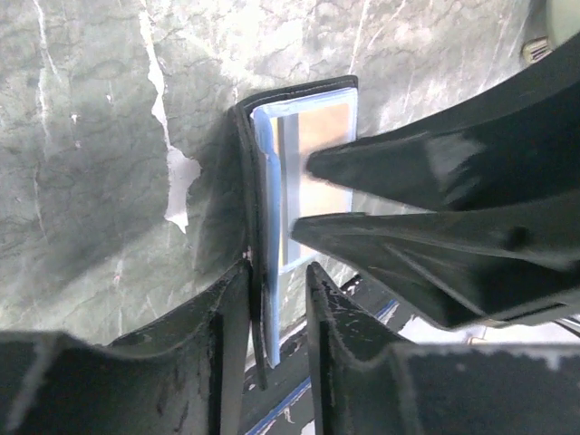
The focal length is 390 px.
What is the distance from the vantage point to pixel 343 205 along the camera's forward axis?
0.796 feet

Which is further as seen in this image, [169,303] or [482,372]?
[169,303]

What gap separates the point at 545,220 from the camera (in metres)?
0.112

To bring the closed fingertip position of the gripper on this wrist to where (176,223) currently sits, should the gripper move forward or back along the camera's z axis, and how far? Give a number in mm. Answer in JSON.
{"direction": "forward", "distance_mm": 25}

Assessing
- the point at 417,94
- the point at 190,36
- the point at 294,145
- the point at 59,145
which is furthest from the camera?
the point at 417,94

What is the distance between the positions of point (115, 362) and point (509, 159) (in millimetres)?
160

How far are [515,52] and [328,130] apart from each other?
335mm

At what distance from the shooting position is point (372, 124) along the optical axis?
0.859ft

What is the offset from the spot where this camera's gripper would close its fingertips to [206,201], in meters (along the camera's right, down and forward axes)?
(-0.034, -0.026, 0.032)

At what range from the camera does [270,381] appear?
0.270 m

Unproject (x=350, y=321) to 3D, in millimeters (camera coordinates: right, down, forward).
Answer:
(14, 23, 88)

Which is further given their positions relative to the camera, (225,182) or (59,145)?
(225,182)

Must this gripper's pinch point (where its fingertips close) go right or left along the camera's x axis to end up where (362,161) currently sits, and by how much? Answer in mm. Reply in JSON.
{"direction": "right", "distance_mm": 35}

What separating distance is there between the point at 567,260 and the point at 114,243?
0.155m

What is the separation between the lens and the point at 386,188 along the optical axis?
179 millimetres

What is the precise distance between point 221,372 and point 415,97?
0.270m

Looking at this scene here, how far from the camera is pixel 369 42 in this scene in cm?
23.2

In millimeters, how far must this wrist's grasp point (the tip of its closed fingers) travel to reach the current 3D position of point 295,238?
17

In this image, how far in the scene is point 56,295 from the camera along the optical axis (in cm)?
14.5

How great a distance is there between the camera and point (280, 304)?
0.829ft

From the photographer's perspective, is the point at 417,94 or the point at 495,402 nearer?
the point at 495,402

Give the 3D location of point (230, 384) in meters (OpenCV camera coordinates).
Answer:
(-0.014, 0.038, 0.089)

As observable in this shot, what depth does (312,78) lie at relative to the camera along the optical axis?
20.6 centimetres

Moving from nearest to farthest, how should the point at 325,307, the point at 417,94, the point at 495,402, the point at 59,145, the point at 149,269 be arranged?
the point at 495,402, the point at 325,307, the point at 59,145, the point at 149,269, the point at 417,94

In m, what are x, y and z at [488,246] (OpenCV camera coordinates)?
(0.061, 0.009, 0.119)

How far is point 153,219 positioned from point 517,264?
14.1 cm
